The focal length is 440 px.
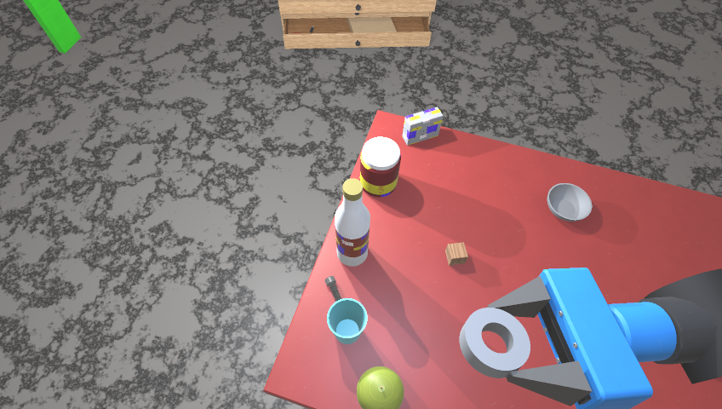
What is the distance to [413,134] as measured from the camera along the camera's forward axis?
974 millimetres

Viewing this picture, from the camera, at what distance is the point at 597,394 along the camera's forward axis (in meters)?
0.402

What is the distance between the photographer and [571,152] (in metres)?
2.102

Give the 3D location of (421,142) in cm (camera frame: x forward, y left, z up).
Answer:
(100.7, -13.6, 14.0)

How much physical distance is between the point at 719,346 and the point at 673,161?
6.608ft

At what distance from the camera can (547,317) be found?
0.466 metres

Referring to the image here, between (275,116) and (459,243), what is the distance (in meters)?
1.556

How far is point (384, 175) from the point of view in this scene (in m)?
0.856

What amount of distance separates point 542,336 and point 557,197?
30.0cm

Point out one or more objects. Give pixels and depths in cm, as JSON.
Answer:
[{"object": "jar", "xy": [380, 166], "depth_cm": 83.7}, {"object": "bowl", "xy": [569, 202], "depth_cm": 92.8}, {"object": "cube", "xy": [456, 253], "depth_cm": 83.3}, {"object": "bottle", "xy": [352, 225], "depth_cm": 72.0}]

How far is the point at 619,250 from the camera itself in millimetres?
877

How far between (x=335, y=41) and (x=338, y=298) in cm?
191.0

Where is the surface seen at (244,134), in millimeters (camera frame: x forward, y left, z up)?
(2123, 555, 335)

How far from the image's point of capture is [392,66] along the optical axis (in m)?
2.383

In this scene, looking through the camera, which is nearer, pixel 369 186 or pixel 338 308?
pixel 338 308

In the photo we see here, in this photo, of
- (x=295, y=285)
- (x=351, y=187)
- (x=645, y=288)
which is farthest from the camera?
(x=295, y=285)

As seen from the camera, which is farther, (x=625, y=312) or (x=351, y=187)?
(x=351, y=187)

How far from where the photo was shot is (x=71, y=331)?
64.19 inches
